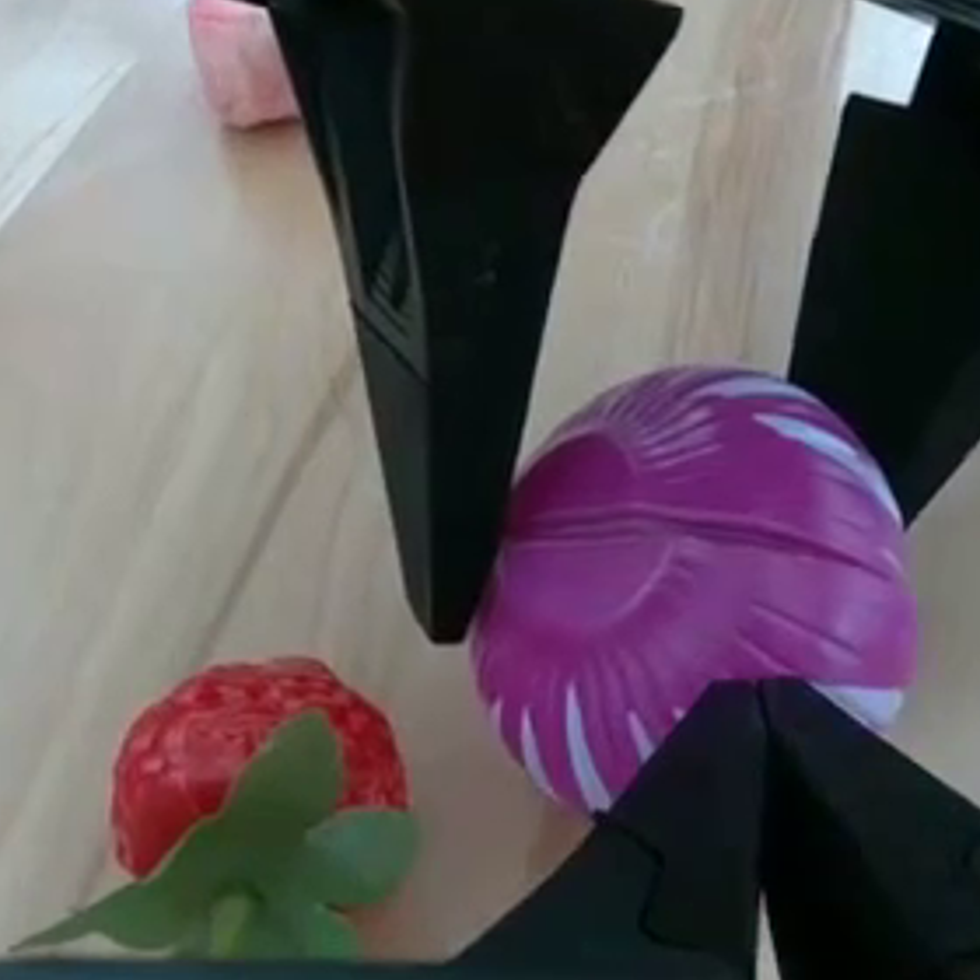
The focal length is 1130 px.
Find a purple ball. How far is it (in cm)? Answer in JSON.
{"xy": [701, 558], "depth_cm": 11.7}
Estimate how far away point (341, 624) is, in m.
0.157
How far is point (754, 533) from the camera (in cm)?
11.7
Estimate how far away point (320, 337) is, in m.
0.188
